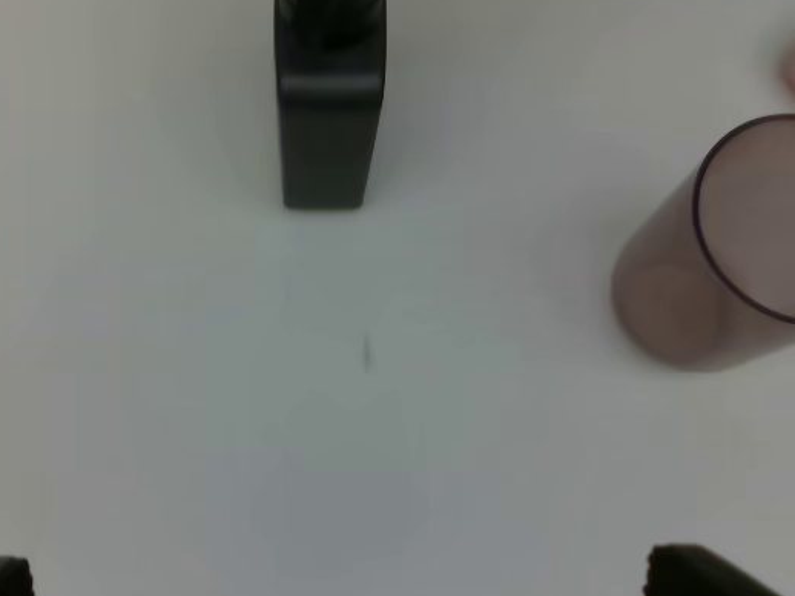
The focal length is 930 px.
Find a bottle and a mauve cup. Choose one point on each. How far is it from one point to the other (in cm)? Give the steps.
Bottle: pixel (329, 37), depth: about 28.2 cm
Mauve cup: pixel (705, 278), depth: about 29.0 cm
Offset in the image plane: about 13.7 cm
Depth offset = 29.0 - 28.2 = 0.8 cm
Total distance = sqrt(offset in the image plane^2 + depth offset^2) = sqrt(13.7^2 + 0.8^2) = 13.7 cm
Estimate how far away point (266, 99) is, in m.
0.402
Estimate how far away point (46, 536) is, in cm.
35.6
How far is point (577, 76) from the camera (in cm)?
40.8
